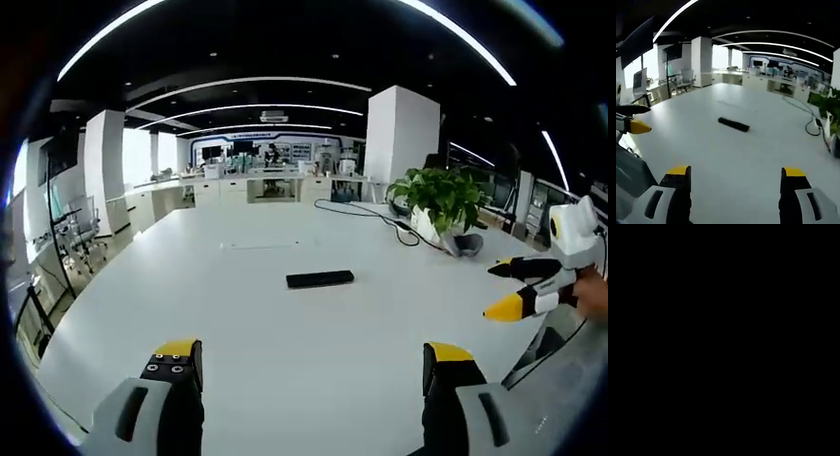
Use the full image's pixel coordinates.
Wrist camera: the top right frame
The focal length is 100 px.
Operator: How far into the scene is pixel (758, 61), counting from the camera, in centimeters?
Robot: I'd say 492.2 centimeters.
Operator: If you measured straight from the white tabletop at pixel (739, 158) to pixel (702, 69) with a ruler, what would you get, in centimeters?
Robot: 412.4 centimeters
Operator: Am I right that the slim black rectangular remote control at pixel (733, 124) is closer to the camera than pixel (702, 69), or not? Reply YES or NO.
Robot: YES
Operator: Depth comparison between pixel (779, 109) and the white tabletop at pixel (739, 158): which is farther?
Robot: Pixel (779, 109) is the more distant one.
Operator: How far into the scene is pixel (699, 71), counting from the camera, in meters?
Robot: 3.714 meters, roughly.
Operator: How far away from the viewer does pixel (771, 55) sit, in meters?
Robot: That's 4.804 meters.
